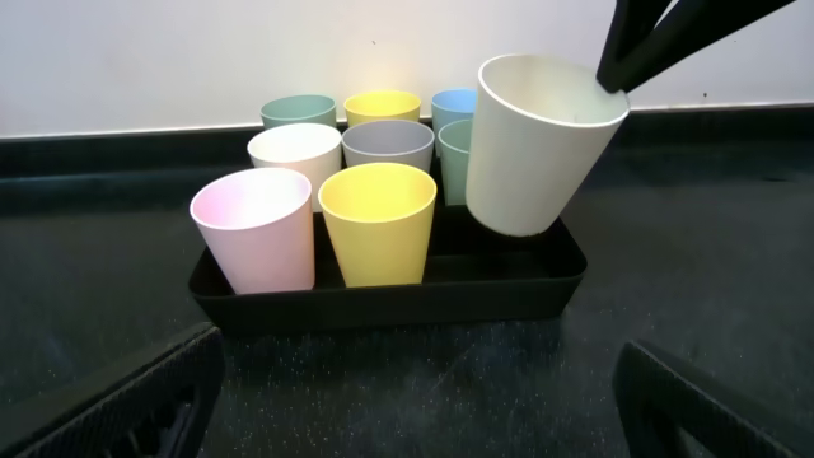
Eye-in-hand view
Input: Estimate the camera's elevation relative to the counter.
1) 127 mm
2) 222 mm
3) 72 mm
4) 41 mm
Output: 2)
